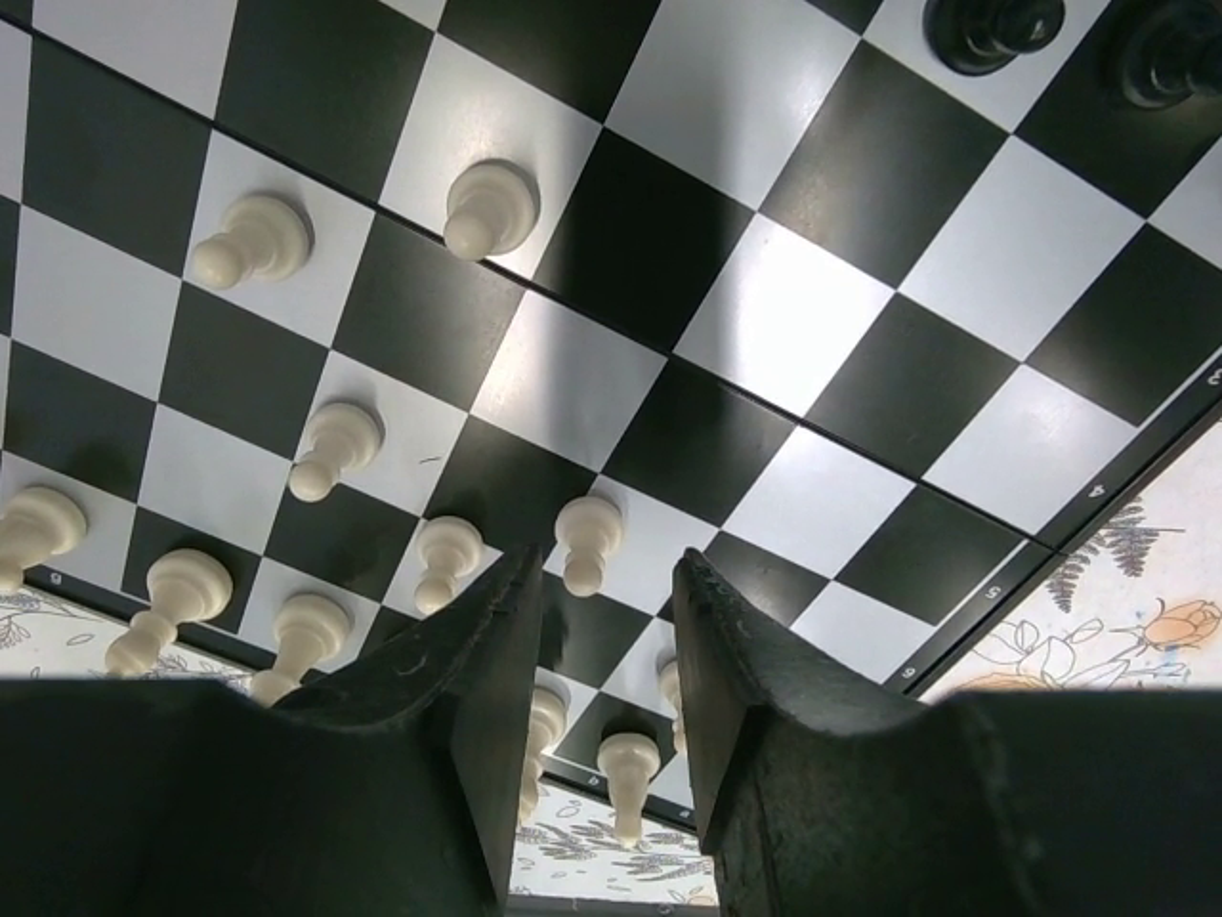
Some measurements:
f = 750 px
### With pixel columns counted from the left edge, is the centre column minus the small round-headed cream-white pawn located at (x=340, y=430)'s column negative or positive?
positive

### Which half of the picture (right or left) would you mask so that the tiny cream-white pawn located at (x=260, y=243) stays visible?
right

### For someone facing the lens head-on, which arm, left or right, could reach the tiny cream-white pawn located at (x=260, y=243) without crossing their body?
right

